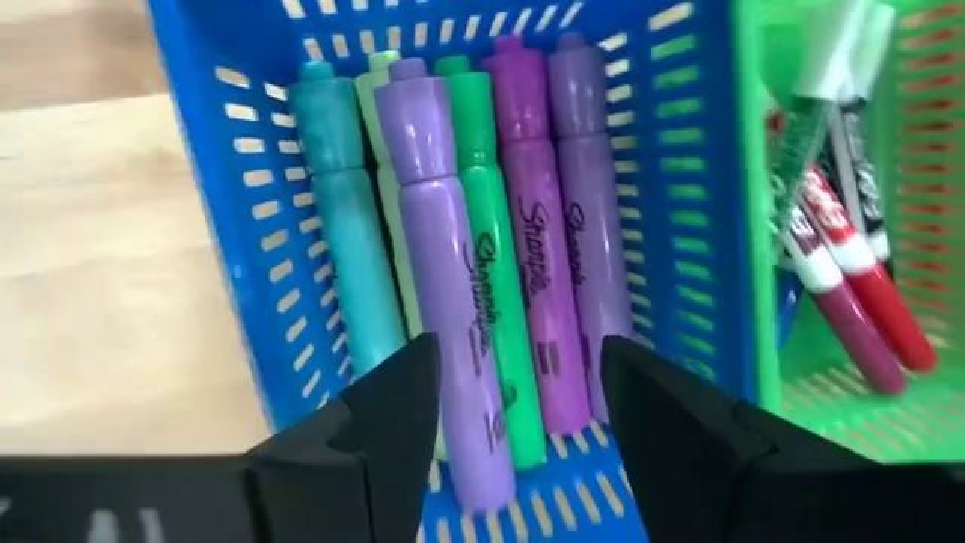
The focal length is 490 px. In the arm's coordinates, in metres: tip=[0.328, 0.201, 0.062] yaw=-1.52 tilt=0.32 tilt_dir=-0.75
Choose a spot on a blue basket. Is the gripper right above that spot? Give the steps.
Blue basket: at (226, 258)
Spot straight below the gripper: (494, 326)
Offset right in the picture ≈ -0.061 m
Offset up in the picture ≈ 0.025 m
Picture right, in the arm's axes = (cos(yaw), sin(yaw)) = (cos(-1.52), sin(-1.52)) = (0.051, -0.999)
Picture up, in the arm's axes = (-sin(yaw), cos(yaw)) = (0.999, 0.051)
Move = offset right × picture right + offset up × picture up = -0.061 × (0.051, -0.999) + 0.025 × (0.999, 0.051) = (0.022, 0.062) m
Goal = tip + move = (0.328, 0.201) + (0.022, 0.062) = (0.350, 0.263) m
Length of the move = √(0.022² + 0.062²) = 0.066 m
Lined up (within 0.02 m)? 0.066 ≥ 0.02, so no
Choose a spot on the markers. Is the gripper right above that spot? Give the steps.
Markers: at (498, 272)
Spot straight below the gripper: (494, 326)
Offset right in the picture ≈ 0.001 m
Offset up in the picture ≈ 0.016 m
Picture right, in the arm's axes = (cos(yaw), sin(yaw)) = (cos(-1.52), sin(-1.52)) = (0.051, -0.999)
Picture up, in the arm's axes = (-sin(yaw), cos(yaw)) = (0.999, 0.051)
Move = offset right × picture right + offset up × picture up = 0.001 × (0.051, -0.999) + 0.016 × (0.999, 0.051) = (0.016, 0.000) m
Goal = tip + move = (0.328, 0.201) + (0.016, 0.000) = (0.344, 0.201) m
Length of the move = √(0.016² + 0.000²) = 0.016 m
Lined up (within 0.02 m)? 0.016 < 0.02, so yes
